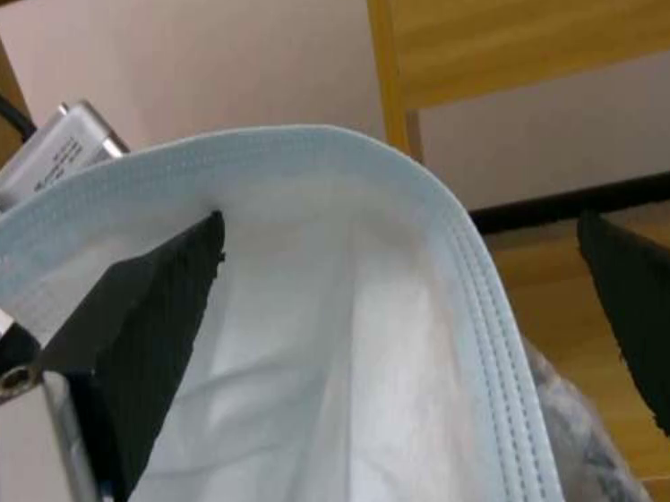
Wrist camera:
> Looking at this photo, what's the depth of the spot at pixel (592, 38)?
27.7 cm.
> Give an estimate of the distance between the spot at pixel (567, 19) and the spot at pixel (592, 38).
2.0 cm.
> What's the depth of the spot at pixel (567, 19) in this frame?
27.8 cm.
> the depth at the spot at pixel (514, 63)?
29.2 cm.
